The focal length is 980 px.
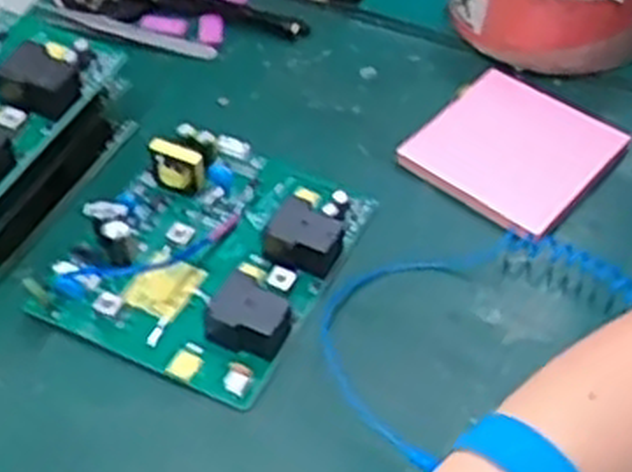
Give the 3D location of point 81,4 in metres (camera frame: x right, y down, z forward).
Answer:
(-0.138, -0.137, 0.582)

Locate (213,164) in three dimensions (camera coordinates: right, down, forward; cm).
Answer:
(-5.1, -3.6, 49.2)

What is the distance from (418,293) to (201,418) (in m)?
0.113

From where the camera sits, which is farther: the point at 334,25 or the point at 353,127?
the point at 334,25

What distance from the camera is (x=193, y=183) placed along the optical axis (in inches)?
18.77

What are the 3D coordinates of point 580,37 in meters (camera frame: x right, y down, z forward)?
(0.142, -0.107, 0.524)

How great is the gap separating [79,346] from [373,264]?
0.135m

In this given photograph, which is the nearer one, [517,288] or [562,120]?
[517,288]

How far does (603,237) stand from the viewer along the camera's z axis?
0.461m

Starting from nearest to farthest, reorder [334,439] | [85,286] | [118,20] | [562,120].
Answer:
[334,439] → [85,286] → [562,120] → [118,20]

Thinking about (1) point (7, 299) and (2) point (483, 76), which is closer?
(1) point (7, 299)

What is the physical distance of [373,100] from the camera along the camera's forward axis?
0.529 m

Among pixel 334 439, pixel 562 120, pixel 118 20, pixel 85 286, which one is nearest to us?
pixel 334 439

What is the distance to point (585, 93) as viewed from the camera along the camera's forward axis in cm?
52.6

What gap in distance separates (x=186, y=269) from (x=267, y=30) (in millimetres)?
180

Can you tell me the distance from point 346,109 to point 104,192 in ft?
0.445

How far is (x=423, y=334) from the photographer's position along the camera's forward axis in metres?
0.432

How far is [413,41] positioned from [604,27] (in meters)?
0.108

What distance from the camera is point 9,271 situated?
46.2 cm

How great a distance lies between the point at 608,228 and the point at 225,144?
0.630 feet

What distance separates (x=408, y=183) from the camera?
49.1 centimetres

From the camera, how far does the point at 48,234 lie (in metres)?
0.472

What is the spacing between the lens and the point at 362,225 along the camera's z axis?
18.61 inches
